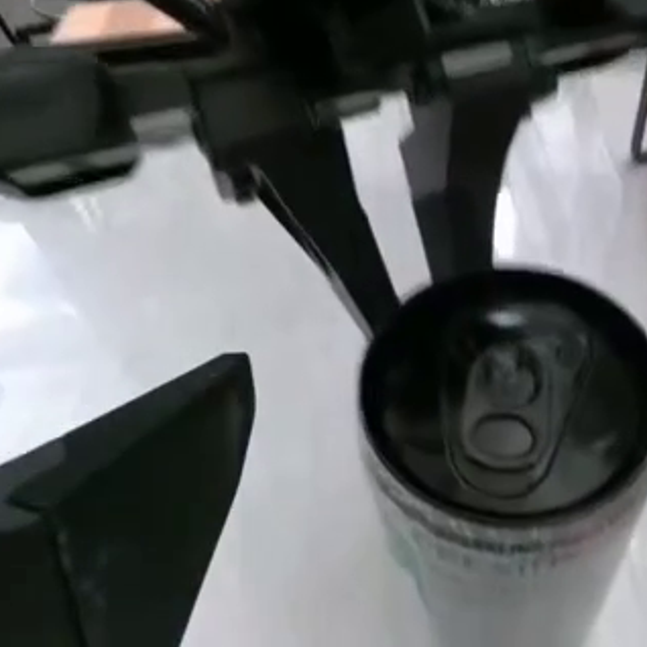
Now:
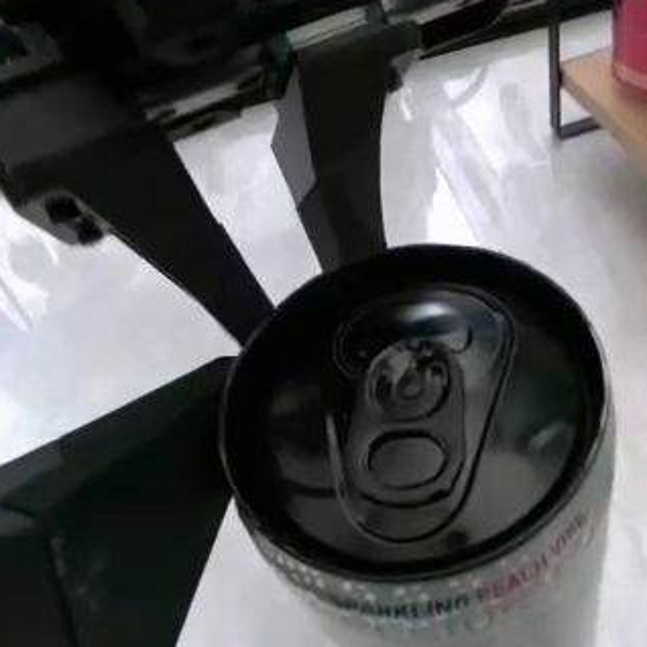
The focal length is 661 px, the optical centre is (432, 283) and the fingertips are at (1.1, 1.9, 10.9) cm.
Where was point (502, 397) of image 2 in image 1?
[580, 402]
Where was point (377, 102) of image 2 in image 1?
[508, 130]
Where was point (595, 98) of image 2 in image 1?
out of view
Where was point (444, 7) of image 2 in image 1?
[574, 51]
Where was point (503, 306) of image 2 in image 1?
[587, 328]
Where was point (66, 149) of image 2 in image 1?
[262, 134]
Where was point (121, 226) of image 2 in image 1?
[287, 202]
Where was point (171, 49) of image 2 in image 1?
[362, 67]
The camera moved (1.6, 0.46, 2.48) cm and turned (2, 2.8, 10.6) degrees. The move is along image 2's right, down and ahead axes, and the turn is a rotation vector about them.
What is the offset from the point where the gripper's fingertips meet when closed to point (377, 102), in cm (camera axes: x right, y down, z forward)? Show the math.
Same point in image 1: (508, 130)
Lens distortion: small
Without the rotation = (508, 130) rotated by (-2, -2.8, -10.6) degrees = (448, 146)
Shift in x = 448 - 377 = 71 px
Pixels from centre = 448 - 432 = 16 px
Depth = (focal length * move right - pixels from centre * move ahead) / shift = (661 * 1.6 - 16 * 2.48) / 71 = (1057.6 - 39.68) / 71 = 1017.92 / 71 = 14.3 cm
Right of the camera = (x - centre x) * depth / focal length = (377 - 432) * 14.3 / 661 = -1.2 cm
Down from the camera = (y - centre y) * depth / focal length = (102 - 283) * 14.3 / 661 = -3.9 cm
Offset = (right, down, depth) - fingertips = (-1.2, -3.9, 14.3) - (1.1, 1.9, 10.9) = (-2.3, -5.8, 3.4) cm
Between the fingers? no
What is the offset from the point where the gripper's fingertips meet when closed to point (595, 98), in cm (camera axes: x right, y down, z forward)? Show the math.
Same point in image 1: out of view, so can't triangulate
Estimated depth: about 32.4 cm
Right of the camera = (x - centre x) * depth / focal length = (595 - 432) * 32.4 / 661 = 8.0 cm
Down from the camera = (y - centre y) * depth / focal length = (98 - 283) * 32.4 / 661 = -9.1 cm
Offset = (right, down, depth) - fingertips = (8.0, -9.1, 32.4) - (1.1, 1.9, 10.9) = (6.9, -11.0, 21.5) cm
Between the fingers? no
